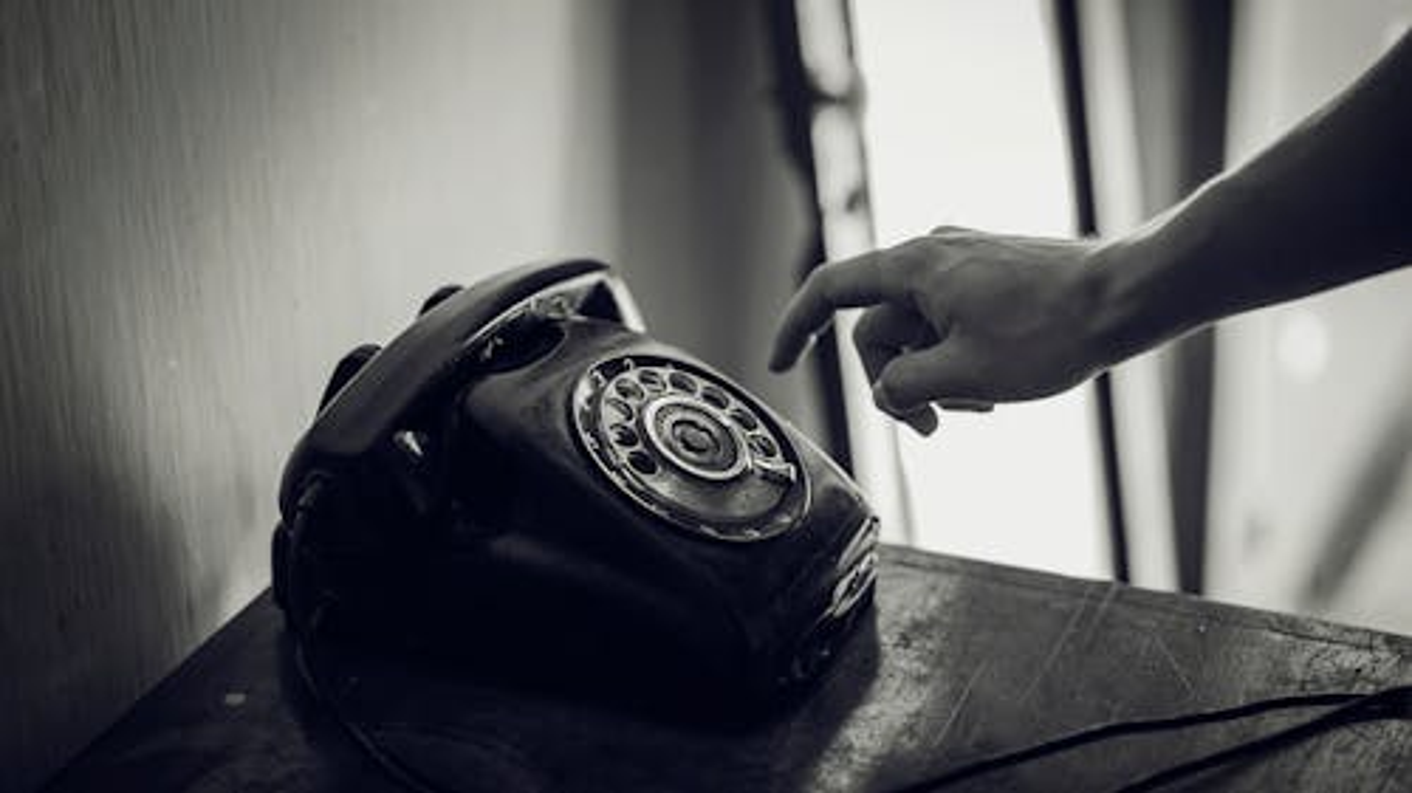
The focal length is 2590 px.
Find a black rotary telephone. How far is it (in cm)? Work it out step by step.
Location: (569, 498)
Endpoints: (303, 441), (874, 565)
Size in the image = √((874 − 303)² + (565 − 441)²) = 584 px
True size ≈ 24.0 cm
Distance = focal length × true size ÷ size in the image = 2590 × 24.0 ÷ 584 = 106.4 cm
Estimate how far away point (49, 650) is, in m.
1.068
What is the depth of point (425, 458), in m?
1.055
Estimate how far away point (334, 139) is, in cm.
120.6
